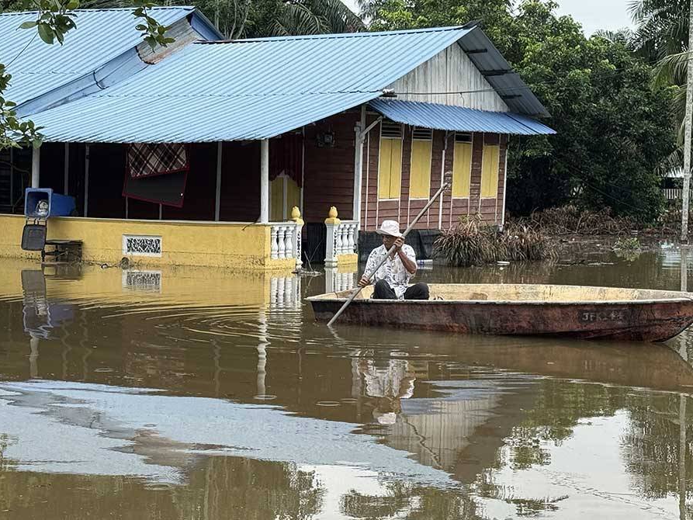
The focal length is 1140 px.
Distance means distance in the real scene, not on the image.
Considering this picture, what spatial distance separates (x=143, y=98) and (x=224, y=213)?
2817mm

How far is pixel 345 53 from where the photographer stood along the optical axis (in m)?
23.1

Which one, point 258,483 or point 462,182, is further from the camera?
point 462,182

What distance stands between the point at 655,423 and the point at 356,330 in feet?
15.3

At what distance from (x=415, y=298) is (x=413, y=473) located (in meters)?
6.02

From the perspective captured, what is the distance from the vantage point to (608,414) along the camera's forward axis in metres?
8.57

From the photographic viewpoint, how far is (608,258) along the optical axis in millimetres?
23574

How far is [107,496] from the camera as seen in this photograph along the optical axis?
20.7 feet

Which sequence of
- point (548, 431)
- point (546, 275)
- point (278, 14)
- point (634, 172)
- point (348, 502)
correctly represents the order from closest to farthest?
point (348, 502)
point (548, 431)
point (546, 275)
point (634, 172)
point (278, 14)

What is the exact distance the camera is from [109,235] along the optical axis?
69.1ft

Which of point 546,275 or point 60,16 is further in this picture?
point 546,275

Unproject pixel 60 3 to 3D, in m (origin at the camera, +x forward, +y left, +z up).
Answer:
(9.16, 2.30, 2.06)

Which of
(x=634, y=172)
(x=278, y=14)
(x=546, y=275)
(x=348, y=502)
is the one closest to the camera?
(x=348, y=502)

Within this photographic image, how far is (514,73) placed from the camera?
82.4 feet

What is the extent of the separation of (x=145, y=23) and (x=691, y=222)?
1771 centimetres

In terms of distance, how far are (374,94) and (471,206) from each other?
6.67m

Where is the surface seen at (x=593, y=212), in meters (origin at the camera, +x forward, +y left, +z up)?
(31.70, -6.90, 1.33)

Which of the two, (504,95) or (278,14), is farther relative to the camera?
(278,14)

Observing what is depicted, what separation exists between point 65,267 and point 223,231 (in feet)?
9.60

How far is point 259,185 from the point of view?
22.6 metres

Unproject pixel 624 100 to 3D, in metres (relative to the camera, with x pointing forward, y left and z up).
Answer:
(30.08, -7.37, 4.23)

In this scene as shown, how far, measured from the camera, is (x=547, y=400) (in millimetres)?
9090

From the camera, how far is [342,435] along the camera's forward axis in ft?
25.5
